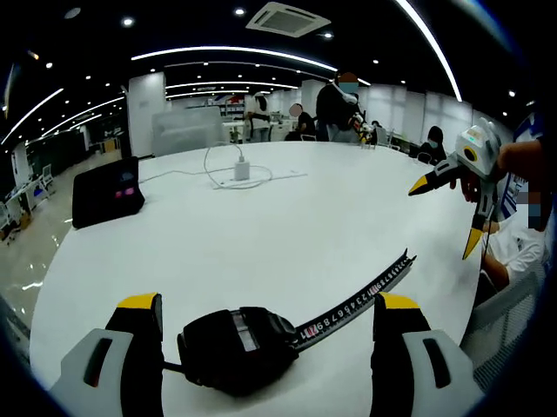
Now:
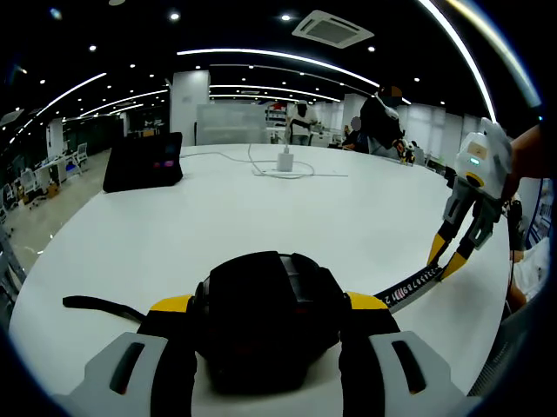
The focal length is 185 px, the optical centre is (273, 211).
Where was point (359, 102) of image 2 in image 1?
[317, 87]
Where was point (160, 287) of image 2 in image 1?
hidden
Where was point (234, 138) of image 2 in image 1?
[192, 143]
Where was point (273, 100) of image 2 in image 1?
[230, 93]
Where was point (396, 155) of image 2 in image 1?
[356, 138]
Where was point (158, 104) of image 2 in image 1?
[116, 112]
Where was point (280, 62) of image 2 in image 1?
[235, 55]
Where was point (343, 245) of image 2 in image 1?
[302, 259]
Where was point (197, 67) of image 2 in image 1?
[152, 70]
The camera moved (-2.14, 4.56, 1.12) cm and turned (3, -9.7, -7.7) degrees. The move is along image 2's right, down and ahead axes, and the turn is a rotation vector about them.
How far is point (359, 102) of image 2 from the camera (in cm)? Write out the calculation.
Same point in image 1: (317, 87)
Lens distortion: too large to triangulate
Depth by eye ≈ 490.7 cm
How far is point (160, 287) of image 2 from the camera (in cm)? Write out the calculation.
Same point in image 1: hidden, so can't triangulate
Depth by eye ≈ 15.2 cm
